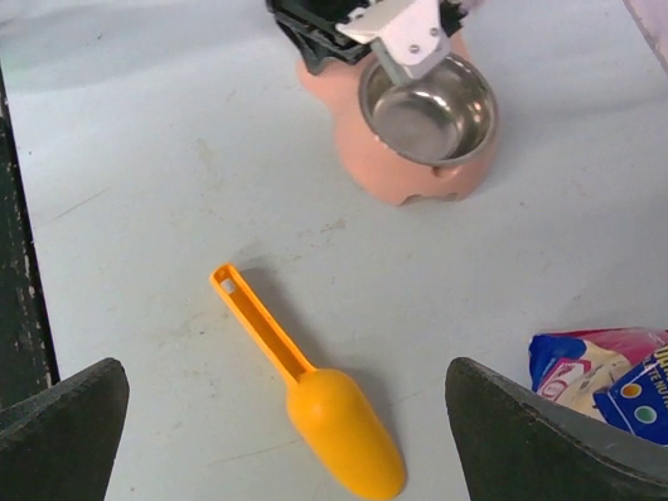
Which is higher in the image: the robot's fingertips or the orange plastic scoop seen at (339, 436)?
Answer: the robot's fingertips
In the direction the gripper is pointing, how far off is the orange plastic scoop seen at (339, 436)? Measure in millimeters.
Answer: 104
